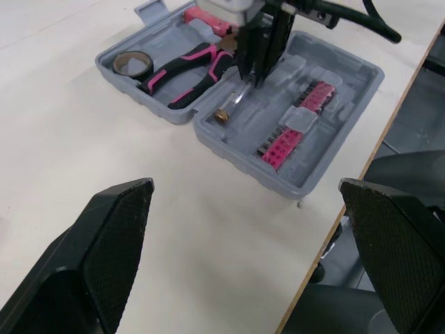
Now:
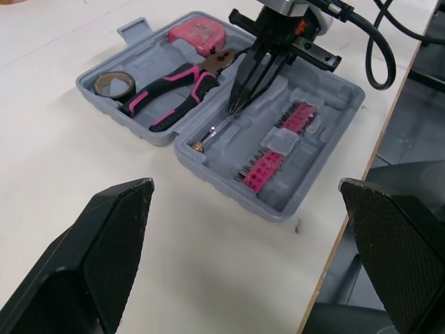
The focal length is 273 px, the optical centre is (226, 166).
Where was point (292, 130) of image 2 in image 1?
[310, 109]
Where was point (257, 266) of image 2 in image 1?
[276, 240]
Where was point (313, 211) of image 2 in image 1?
[332, 188]
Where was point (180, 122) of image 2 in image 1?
[199, 99]
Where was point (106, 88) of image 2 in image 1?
[124, 67]
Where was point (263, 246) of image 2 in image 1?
[282, 221]
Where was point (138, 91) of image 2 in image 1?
[155, 70]
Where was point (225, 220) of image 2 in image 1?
[244, 196]
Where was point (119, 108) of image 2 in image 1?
[138, 86]
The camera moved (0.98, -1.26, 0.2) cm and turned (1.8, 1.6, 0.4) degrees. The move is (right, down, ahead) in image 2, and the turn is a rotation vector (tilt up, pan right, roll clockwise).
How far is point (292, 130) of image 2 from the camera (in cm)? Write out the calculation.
In image 1: (310, 109)
Lens distortion: small
With the camera's turn undone = (310, 109) rotated by (-1.8, -1.6, -0.4) degrees = (301, 118)
Shift in y = 118 - 130 = -12 px
Pixels from centre = 118 - 166 = -48 px
Depth = (focal length * move down - pixels from centre * move ahead) / shift = (273 * (-1.26) - (-48) * 0.2) / (-12) = (-343.98 - (-9.6)) / (-12) = -334.38 / (-12) = 27.9 cm
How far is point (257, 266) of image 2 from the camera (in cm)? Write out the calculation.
In image 1: (276, 240)
Lens distortion: small
With the camera's turn undone = (276, 240) rotated by (-1.8, -1.6, -0.4) degrees = (269, 249)
Shift in y = 249 - 266 = -17 px
Pixels from centre = 249 - 166 = 83 px
Depth = (focal length * move down - pixels from centre * move ahead) / shift = (273 * (-1.26) - 83 * 0.2) / (-17) = (-343.98 - 16.6) / (-17) = -360.58 / (-17) = 21.2 cm
